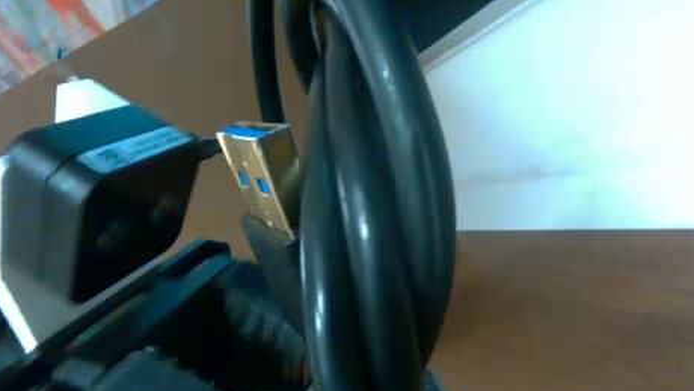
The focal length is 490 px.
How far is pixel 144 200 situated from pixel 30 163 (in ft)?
0.088

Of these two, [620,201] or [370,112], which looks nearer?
[370,112]

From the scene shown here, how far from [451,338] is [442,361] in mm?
50

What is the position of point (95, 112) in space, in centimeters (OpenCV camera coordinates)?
(-6.6, -2.2, 13.7)

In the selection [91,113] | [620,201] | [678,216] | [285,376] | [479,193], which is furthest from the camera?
[479,193]

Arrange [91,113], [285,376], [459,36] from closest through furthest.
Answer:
1. [91,113]
2. [285,376]
3. [459,36]

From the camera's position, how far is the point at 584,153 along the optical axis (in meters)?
0.678

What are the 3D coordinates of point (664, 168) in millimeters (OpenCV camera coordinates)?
(402, -35, 585)

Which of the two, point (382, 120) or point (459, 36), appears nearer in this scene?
point (382, 120)

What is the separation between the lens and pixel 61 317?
0.155 metres

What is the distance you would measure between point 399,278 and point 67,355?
0.396ft

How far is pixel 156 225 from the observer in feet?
0.500

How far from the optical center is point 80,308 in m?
0.162

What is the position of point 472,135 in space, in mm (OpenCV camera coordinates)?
(226, -107, 864)

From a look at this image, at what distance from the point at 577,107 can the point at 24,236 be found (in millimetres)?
652

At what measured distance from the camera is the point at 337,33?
0.076m

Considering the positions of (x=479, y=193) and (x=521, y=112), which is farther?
(x=479, y=193)

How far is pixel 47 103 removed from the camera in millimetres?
920

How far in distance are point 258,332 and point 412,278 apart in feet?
0.374

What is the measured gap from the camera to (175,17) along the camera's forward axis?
1.013 m

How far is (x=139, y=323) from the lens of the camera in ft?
0.511

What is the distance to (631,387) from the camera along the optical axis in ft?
1.589

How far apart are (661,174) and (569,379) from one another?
28.7cm
